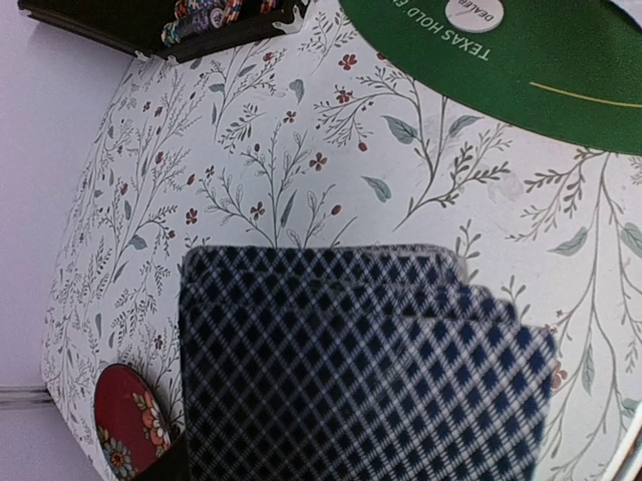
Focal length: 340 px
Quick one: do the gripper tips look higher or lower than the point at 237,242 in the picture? Lower.
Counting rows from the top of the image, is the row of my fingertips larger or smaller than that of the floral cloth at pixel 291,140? Larger.
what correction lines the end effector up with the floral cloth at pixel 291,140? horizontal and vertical Left by 0.023 m; up by 0.041 m.
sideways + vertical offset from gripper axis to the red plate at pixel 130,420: Left by 0.203 m; down by 0.220 m.
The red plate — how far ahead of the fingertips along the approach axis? 0.117 m.
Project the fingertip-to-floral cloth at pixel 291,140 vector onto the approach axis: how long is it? 0.213 m.
